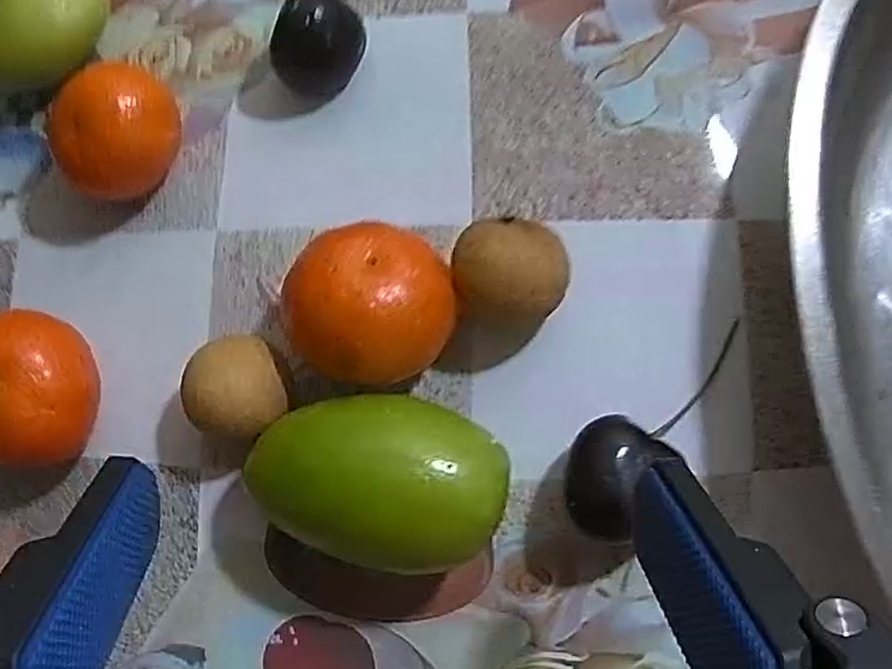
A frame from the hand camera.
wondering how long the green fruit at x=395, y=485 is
5.2 centimetres.

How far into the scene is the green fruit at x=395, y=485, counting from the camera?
13.8 centimetres.

